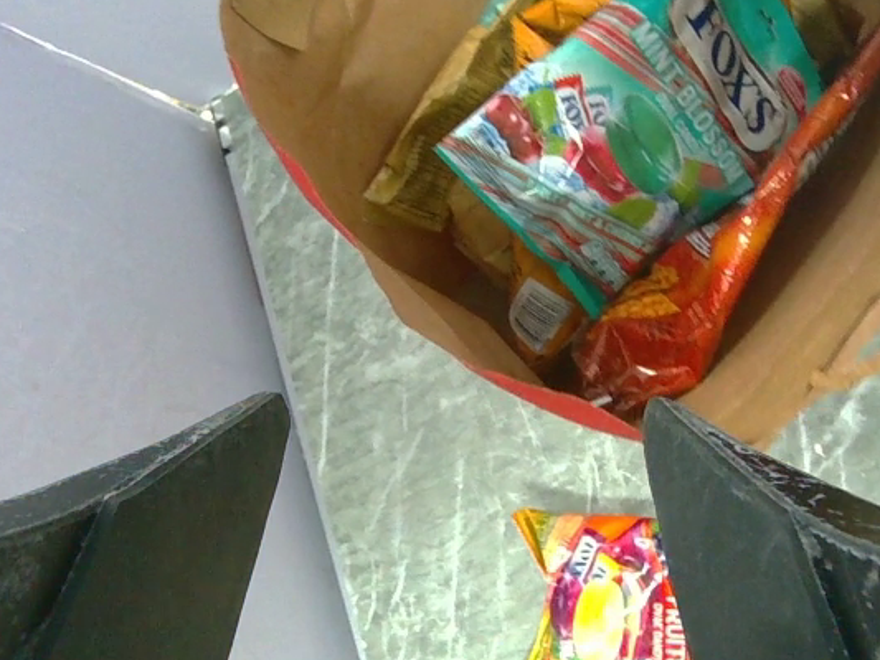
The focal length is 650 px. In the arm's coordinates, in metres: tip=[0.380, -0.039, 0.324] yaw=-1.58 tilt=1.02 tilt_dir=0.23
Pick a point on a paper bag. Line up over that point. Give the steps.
Paper bag: pixel (342, 23)
Going straight down, the gripper lands at: (570, 410)
Gap right in the image ≈ -0.124 m
Gap up in the image ≈ 0.189 m
Image right, in the arm's axes = (cos(yaw), sin(yaw)) = (cos(-1.58), sin(-1.58)) = (-0.009, -1.000)
Image up, in the arm's axes = (-sin(yaw), cos(yaw)) = (1.000, -0.009)
Move = gap right × image right + gap up × image up = -0.124 × (-0.009, -1.000) + 0.189 × (1.000, -0.009) = (0.190, 0.122) m
Target = tip + move = (0.380, -0.039) + (0.190, 0.122) = (0.570, 0.083) m
Distance to move = √(0.190² + 0.122²) = 0.226 m
Lined up before the move (within 0.02 m)? 0.226 ≥ 0.02, so no
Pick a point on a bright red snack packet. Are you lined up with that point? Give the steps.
Bright red snack packet: pixel (649, 348)
Going straight down, the gripper lands at: (570, 410)
Gap right in the image ≈ 0.014 m
Gap up in the image ≈ 0.027 m
Image right, in the arm's axes = (cos(yaw), sin(yaw)) = (cos(-1.58), sin(-1.58)) = (-0.009, -1.000)
Image up, in the arm's axes = (-sin(yaw), cos(yaw)) = (1.000, -0.009)
Move = gap right × image right + gap up × image up = 0.014 × (-0.009, -1.000) + 0.027 × (1.000, -0.009) = (0.027, -0.014) m
Target = tip + move = (0.380, -0.039) + (0.027, -0.014) = (0.407, -0.053) m
Distance to move = √(0.027² + (-0.014)²) = 0.030 m
Lined up (within 0.02 m)? 0.030 ≥ 0.02, so no
